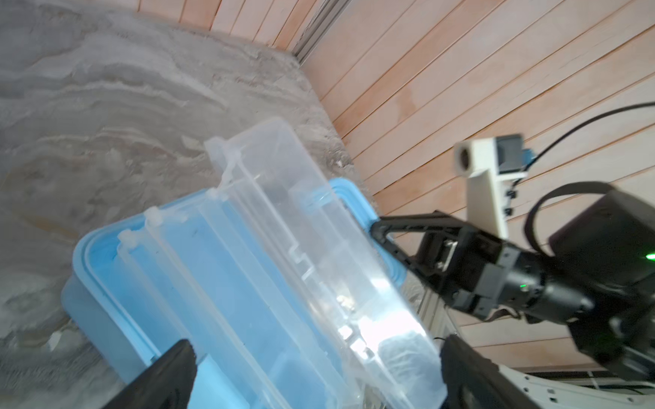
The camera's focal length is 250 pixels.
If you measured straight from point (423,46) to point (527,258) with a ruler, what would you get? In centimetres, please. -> They're about 54.2 centimetres apart.
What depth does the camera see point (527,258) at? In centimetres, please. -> 23.9 centimetres, roughly.
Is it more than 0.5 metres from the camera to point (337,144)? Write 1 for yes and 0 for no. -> 1
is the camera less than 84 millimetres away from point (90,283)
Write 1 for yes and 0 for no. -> 0
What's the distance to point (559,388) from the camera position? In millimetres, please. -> About 374 millimetres.
